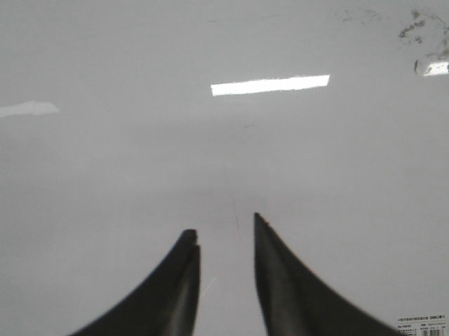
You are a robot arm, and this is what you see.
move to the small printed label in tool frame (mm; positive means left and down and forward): -205, +217, +182
